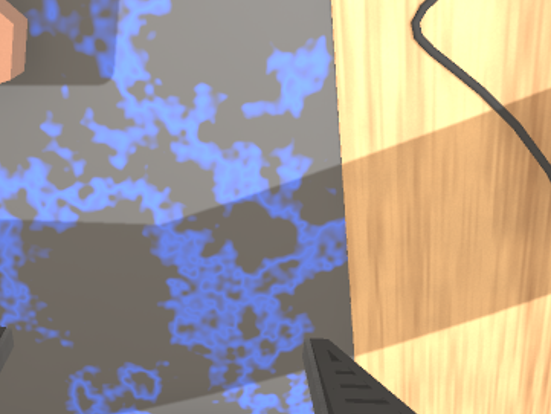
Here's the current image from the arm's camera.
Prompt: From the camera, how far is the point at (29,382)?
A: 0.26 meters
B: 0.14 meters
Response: A: 0.26 meters

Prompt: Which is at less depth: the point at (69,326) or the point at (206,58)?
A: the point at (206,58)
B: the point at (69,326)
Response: A: the point at (206,58)

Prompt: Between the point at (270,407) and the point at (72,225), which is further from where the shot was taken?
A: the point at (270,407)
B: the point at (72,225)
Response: A: the point at (270,407)

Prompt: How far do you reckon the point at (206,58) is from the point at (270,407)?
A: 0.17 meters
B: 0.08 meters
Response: A: 0.17 meters

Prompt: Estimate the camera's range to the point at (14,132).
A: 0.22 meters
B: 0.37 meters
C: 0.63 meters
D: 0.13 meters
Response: A: 0.22 meters

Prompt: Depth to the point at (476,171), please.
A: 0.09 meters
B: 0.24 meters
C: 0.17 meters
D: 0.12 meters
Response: B: 0.24 meters

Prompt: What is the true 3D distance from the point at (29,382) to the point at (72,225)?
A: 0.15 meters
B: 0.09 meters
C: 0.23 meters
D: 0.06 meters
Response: B: 0.09 meters

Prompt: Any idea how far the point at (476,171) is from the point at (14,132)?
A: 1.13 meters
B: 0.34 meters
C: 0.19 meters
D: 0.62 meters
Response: C: 0.19 meters

